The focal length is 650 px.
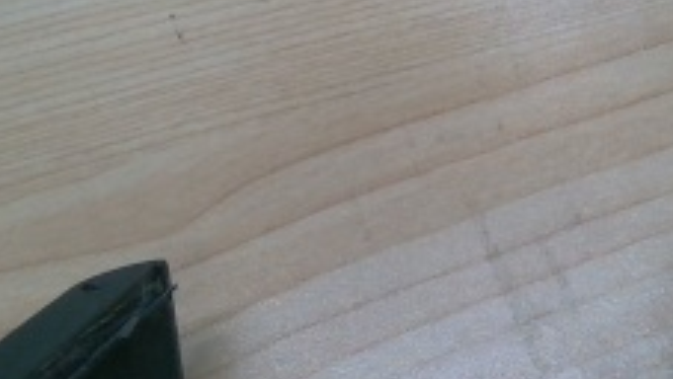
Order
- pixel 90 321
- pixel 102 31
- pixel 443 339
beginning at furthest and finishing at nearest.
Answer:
pixel 102 31 → pixel 443 339 → pixel 90 321

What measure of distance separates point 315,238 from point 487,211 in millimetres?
30

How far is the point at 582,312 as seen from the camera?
10.0cm

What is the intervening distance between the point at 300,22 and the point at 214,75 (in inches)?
0.84

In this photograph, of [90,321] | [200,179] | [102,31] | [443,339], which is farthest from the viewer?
[102,31]

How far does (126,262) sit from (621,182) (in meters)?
0.088

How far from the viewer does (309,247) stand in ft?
0.368

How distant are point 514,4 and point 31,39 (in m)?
0.101

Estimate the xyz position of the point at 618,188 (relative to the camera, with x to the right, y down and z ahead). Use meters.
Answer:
(0.050, 0.000, 0.111)

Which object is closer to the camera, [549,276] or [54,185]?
[549,276]

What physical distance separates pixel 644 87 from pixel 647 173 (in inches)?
0.79

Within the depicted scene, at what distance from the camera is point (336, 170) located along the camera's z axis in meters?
0.120

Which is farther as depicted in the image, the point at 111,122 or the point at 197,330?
the point at 111,122

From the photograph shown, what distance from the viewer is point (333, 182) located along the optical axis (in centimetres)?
11.8

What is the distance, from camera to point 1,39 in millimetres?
146

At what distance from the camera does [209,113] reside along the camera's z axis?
130 millimetres

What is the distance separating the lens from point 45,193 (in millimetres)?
125

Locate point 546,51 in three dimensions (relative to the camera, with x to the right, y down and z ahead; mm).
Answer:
(42, -28, 128)

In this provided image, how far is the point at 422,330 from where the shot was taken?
0.335ft

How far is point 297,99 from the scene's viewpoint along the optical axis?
0.129 meters

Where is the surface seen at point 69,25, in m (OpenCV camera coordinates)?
(-0.055, -0.034, 0.146)

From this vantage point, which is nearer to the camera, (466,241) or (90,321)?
(90,321)

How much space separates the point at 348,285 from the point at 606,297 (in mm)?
43
